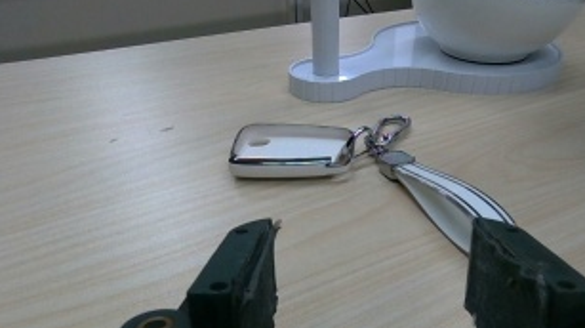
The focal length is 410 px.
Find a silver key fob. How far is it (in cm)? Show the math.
Pixel: (279, 149)
Edges: (231, 150), (351, 150)
Span in the image = 351 - 231 = 120 px
Actual span ≈ 6.4 cm
Depth = focal length · actual span / span in the image = 410 · 6.4 / 120 = 21.9 cm
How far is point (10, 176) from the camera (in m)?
0.229
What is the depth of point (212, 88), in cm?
32.5
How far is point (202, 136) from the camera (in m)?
0.264
